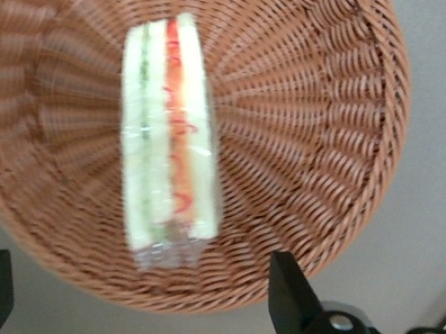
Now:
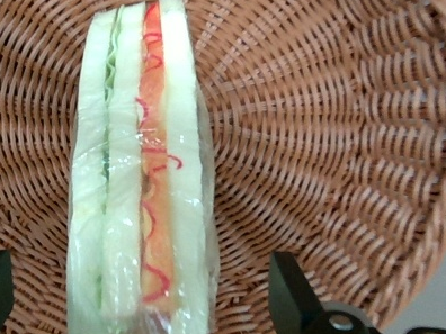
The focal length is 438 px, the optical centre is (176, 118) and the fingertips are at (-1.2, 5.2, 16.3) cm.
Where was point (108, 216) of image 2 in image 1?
[149, 163]
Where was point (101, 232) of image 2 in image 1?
[145, 173]
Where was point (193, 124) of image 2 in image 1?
[203, 103]
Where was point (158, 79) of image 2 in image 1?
[178, 73]
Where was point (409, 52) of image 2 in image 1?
[356, 50]
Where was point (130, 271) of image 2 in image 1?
[164, 196]
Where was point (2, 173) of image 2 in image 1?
[59, 147]
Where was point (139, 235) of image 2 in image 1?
[169, 174]
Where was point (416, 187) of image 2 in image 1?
[364, 147]
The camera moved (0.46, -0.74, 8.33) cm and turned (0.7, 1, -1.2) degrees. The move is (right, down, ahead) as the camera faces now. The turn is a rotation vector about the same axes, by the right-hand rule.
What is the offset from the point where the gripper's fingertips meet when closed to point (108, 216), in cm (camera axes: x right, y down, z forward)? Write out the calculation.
Same point in image 1: (149, 163)
Lens distortion: small
Corrected for the turn = (149, 163) rotated by (-0.7, -1, 1.2) degrees = (140, 168)
Shift in y = 168 - 216 = -48 px
Pixels from centre = 168 - 118 = 50 px
Depth = (focal length × move down - pixels from centre × move ahead) / shift = (438 × (-0.74) - 50 × 8.33) / (-48) = (-324.12 - 416.5) / (-48) = -740.62 / (-48) = 15.4 cm
Right of the camera = (x - centre x) × depth / focal length = (108 - 176) × 15.4 / 438 = -2.4 cm
Down from the camera = (y - centre y) × depth / focal length = (216 - 118) × 15.4 / 438 = 3.4 cm
From the fingertips = (right, down, depth) - fingertips = (-2.4, 3.4, 15.4) - (-1.2, 5.2, 16.3) = (-1.2, -1.8, -0.9) cm
Would the fingertips close on that exact spot? no
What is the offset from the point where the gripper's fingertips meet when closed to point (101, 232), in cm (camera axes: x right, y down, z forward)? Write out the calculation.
Same point in image 1: (145, 173)
Lens distortion: small
Corrected for the turn = (145, 173) rotated by (-0.7, -1, 1.2) degrees = (136, 178)
Shift in y = 178 - 232 = -54 px
Pixels from centre = 178 - 118 = 60 px
Depth = (focal length × move down - pixels from centre × move ahead) / shift = (438 × (-0.74) - 60 × 8.33) / (-54) = (-324.12 - 499.8) / (-54) = -823.92 / (-54) = 15.3 cm
Right of the camera = (x - centre x) × depth / focal length = (101 - 176) × 15.3 / 438 = -2.6 cm
Down from the camera = (y - centre y) × depth / focal length = (232 - 118) × 15.3 / 438 = 4.0 cm
From the fingertips = (right, down, depth) - fingertips = (-2.6, 4.0, 15.3) - (-1.2, 5.2, 16.3) = (-1.4, -1.2, -1.0) cm
Would the fingertips close on that exact spot? maybe
